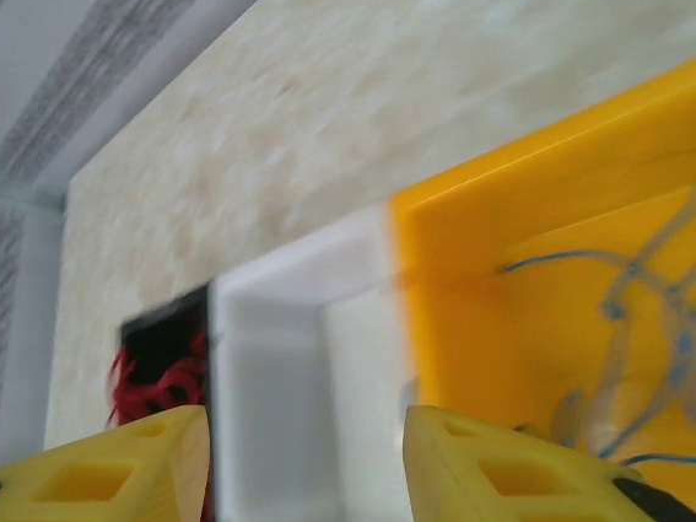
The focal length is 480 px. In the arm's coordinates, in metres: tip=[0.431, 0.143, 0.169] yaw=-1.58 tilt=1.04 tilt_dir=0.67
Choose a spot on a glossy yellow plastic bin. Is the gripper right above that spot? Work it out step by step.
Glossy yellow plastic bin: pixel (503, 340)
Spot straight below the gripper: (584, 405)
Error right in the picture ~ -0.023 m
Error up in the picture ~ 0.027 m
Picture right, in the arm's axes = (cos(yaw), sin(yaw)) = (cos(-1.58), sin(-1.58)) = (-0.009, -1.000)
Picture up, in the arm's axes = (-sin(yaw), cos(yaw)) = (1.000, -0.009)
Move = error right * picture right + error up * picture up = -0.023 * (-0.009, -1.000) + 0.027 * (1.000, -0.009) = (0.027, 0.023) m
New position = tip + move = (0.431, 0.143) + (0.027, 0.023) = (0.458, 0.166) m
Distance to move = sqrt(0.027**2 + 0.023**2) = 0.035 m
Lined up (within 0.02 m)? 0.035 >= 0.02, so no
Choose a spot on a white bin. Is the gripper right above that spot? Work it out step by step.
White bin: pixel (312, 388)
Spot straight below the gripper: (584, 405)
Error right in the picture ~ -0.152 m
Error up in the picture ~ 0.009 m
Picture right, in the arm's axes = (cos(yaw), sin(yaw)) = (cos(-1.58), sin(-1.58)) = (-0.009, -1.000)
Picture up, in the arm's axes = (-sin(yaw), cos(yaw)) = (1.000, -0.009)
Move = error right * picture right + error up * picture up = -0.152 * (-0.009, -1.000) + 0.009 * (1.000, -0.009) = (0.010, 0.152) m
New position = tip + move = (0.431, 0.143) + (0.010, 0.152) = (0.441, 0.295) m
Distance to move = sqrt(0.010**2 + 0.152**2) = 0.152 m
Lined up (within 0.02 m)? 0.152 >= 0.02, so no
